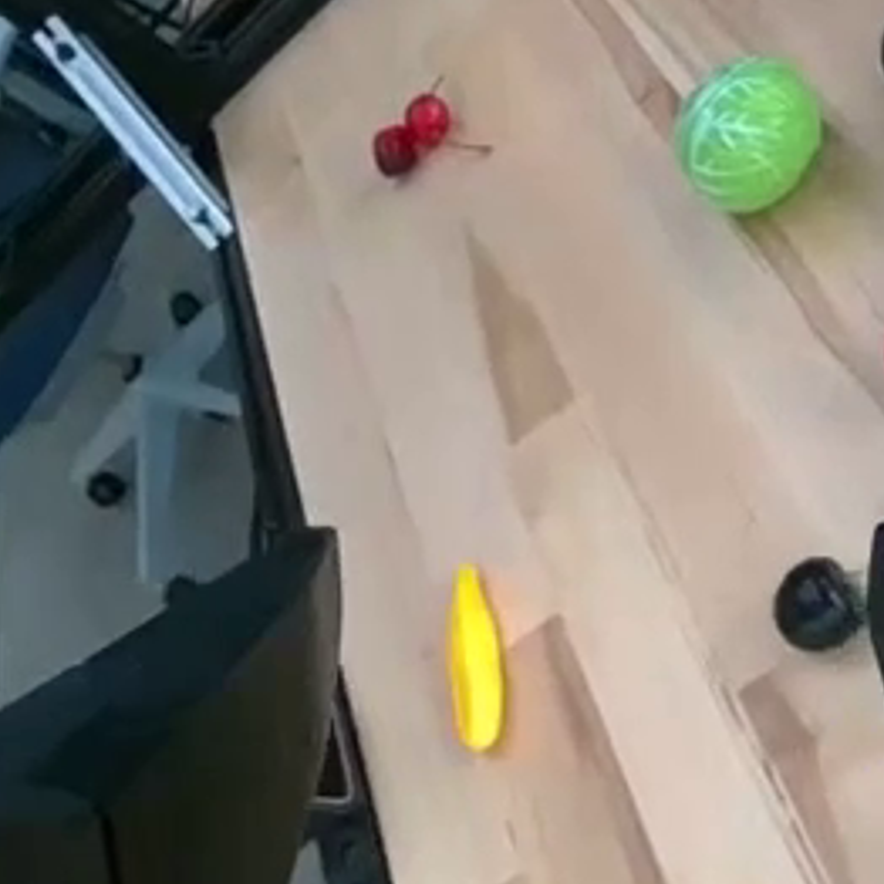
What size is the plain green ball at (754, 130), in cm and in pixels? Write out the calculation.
Physical size ≈ 4.8 cm
Endpoints: (694, 183), (806, 85)
Size in pixels = √((806 - 694)² + (183 - 85)²) = 149 px
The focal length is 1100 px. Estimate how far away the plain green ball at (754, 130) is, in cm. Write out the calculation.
Distance from the camera = focal length · physical size / size in pixels = 1100 · 4.8 / 149 = 35.4 cm
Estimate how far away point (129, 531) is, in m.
2.13
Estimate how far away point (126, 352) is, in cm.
200.7
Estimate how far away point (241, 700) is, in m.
0.08
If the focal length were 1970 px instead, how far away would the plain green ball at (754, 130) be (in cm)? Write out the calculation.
Distance from the camera = focal length · physical size / size in pixels = 1970 · 4.8 / 149 = 63.5 cm
